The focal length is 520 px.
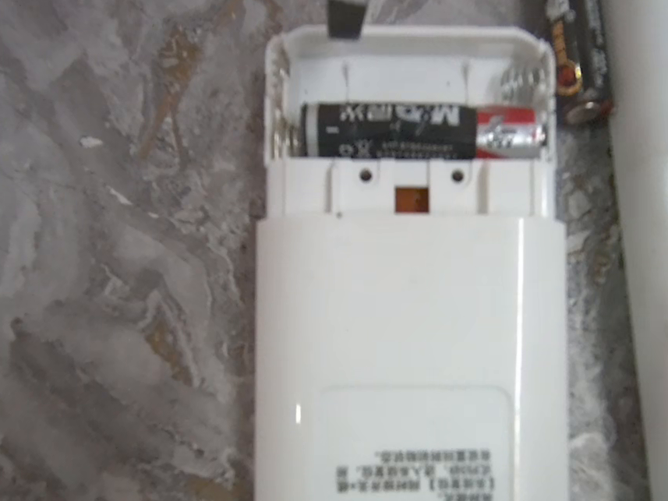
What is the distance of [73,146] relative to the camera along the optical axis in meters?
0.118

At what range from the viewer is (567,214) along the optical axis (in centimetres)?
10.1

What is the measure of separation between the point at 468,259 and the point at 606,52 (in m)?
0.046

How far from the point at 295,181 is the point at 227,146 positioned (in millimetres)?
25

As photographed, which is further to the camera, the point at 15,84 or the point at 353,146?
the point at 15,84

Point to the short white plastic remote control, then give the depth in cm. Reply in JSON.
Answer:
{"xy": [408, 393], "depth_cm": 8.2}

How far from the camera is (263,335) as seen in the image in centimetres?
8.9

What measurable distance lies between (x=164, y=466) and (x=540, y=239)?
80 millimetres

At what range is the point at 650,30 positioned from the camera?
8.9cm

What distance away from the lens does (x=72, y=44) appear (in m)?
0.123

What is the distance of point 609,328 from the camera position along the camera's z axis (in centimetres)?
9.5

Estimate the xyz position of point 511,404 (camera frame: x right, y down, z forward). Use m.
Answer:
(0.029, 0.024, 0.080)

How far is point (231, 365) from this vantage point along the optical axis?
104 millimetres

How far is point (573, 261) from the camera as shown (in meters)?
0.099

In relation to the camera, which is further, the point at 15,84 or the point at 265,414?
the point at 15,84

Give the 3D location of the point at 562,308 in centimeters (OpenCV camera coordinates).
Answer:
(3.9, 0.9, 8.5)

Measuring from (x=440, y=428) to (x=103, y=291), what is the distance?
71 mm
